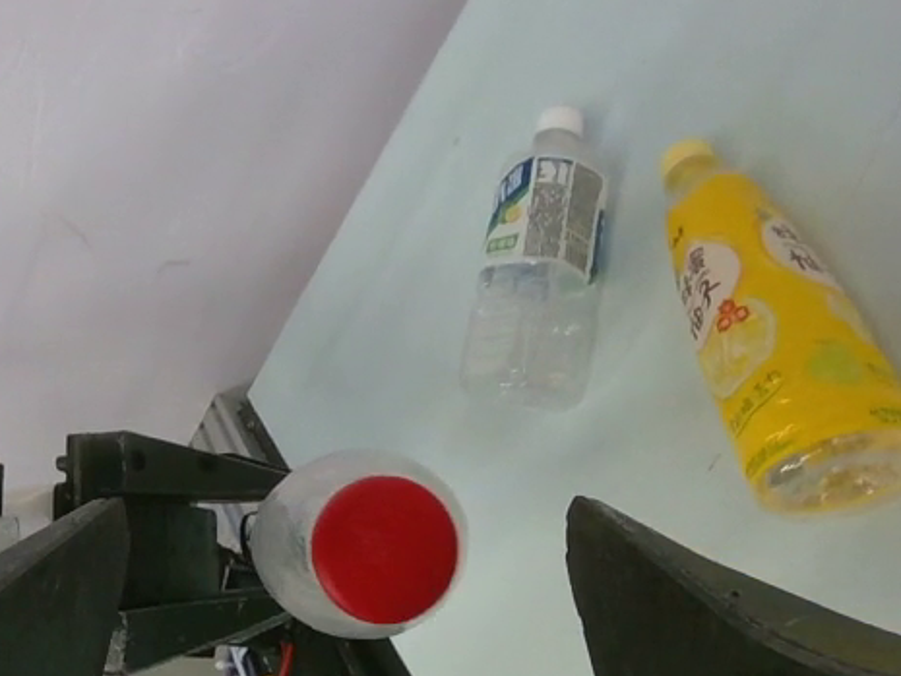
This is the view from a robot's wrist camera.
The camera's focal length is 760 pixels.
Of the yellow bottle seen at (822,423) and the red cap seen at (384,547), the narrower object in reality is the red cap.
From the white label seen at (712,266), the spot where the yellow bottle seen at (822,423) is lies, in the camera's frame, 1 centimeter right, 7 centimeters down and 7 centimeters back.
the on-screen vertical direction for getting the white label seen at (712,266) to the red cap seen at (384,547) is down
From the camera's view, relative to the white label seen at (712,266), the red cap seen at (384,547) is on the left.
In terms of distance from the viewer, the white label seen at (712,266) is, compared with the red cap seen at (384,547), farther.
